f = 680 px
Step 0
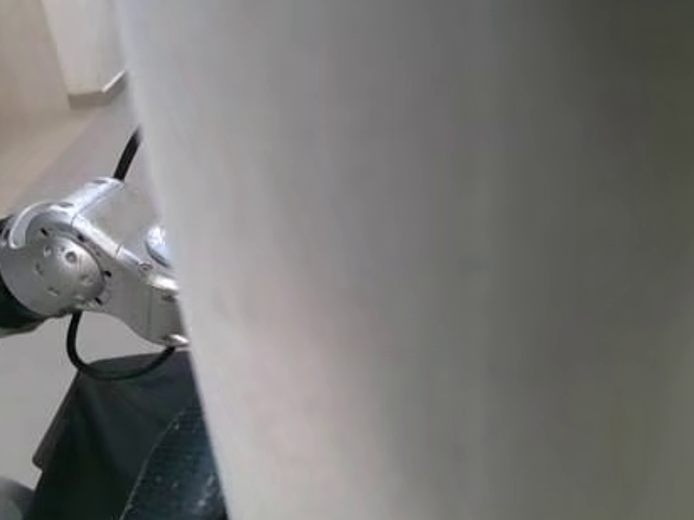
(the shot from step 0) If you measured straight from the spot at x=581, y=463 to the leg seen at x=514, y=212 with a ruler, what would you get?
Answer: 2.3 centimeters.
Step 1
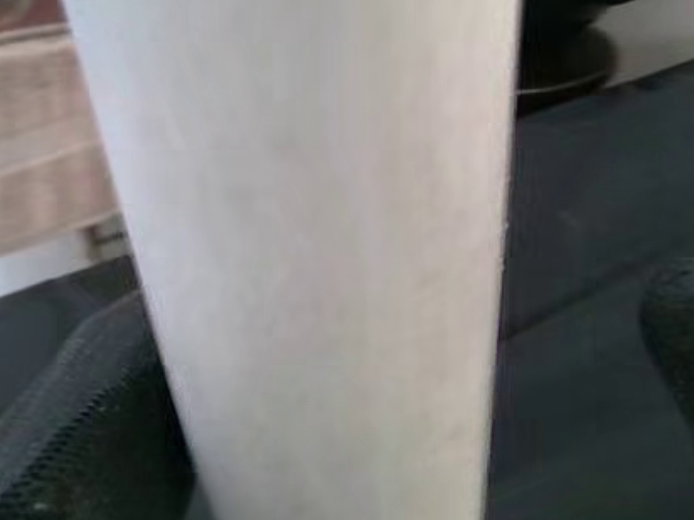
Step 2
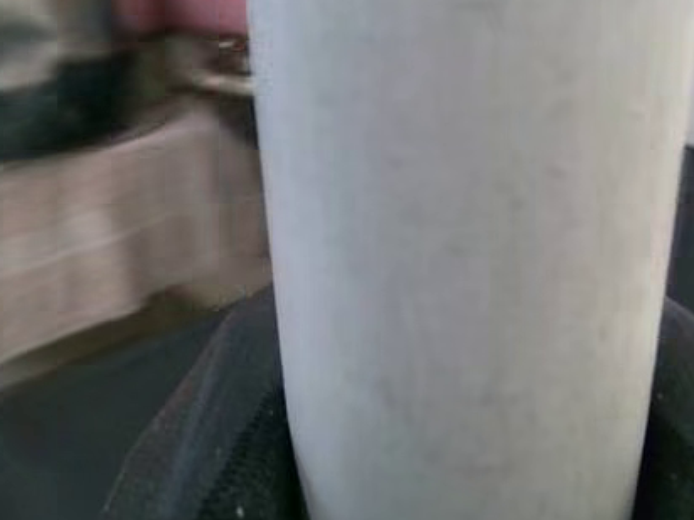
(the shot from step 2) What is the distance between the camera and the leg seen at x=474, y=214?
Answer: 5.1 centimeters.
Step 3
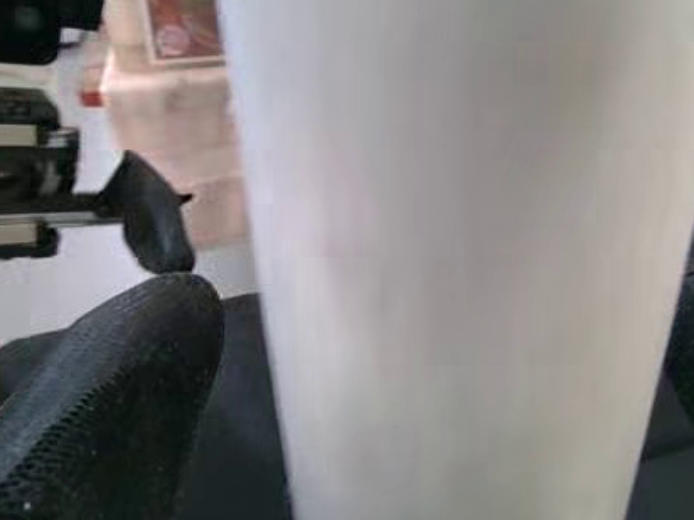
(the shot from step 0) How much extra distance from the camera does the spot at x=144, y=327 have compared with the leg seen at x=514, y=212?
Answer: 28.0 centimeters.
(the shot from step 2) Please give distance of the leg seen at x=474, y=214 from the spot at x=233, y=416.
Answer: 2.9 centimeters.
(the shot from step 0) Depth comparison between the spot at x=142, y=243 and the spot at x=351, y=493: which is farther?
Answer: The spot at x=142, y=243.
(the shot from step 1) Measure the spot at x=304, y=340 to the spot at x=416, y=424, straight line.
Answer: 1.5 centimeters.
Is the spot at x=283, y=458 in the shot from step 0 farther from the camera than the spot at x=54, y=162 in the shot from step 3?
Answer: No.
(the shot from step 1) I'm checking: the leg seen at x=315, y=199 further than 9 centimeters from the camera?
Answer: No.
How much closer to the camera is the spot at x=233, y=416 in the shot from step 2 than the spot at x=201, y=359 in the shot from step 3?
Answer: 2.5 centimeters.
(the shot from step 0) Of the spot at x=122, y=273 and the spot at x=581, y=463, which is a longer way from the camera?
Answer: The spot at x=122, y=273.
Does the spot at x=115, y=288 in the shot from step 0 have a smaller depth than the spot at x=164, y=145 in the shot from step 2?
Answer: Yes.
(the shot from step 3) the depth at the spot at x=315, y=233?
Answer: 6.2 centimeters.
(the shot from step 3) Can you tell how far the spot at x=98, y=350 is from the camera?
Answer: 7.3 centimeters.
